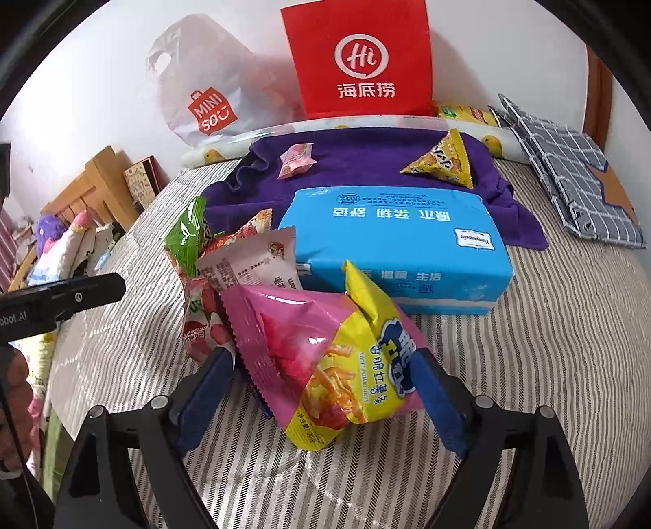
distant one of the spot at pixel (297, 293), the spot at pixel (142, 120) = the spot at pixel (142, 120)
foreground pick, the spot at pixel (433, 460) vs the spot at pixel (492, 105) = the spot at pixel (433, 460)
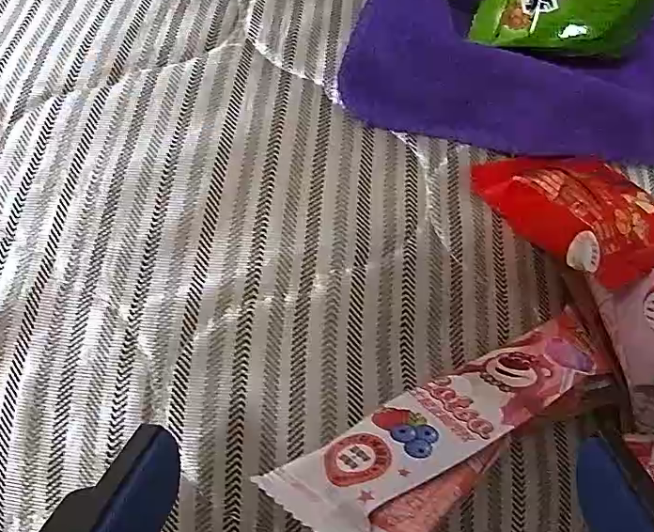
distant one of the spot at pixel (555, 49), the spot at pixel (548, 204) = the spot at pixel (555, 49)
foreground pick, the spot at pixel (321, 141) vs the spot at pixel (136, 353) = the spot at pixel (136, 353)
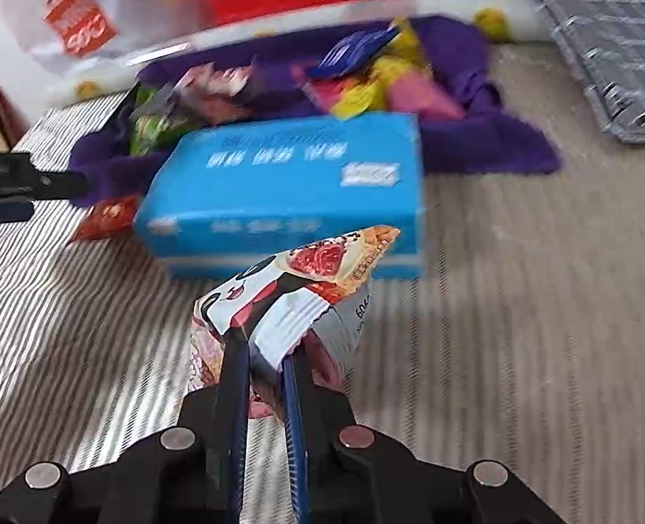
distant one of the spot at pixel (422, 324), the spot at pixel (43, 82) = the spot at pixel (43, 82)
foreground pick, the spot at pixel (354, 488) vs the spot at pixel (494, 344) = the spot at pixel (354, 488)
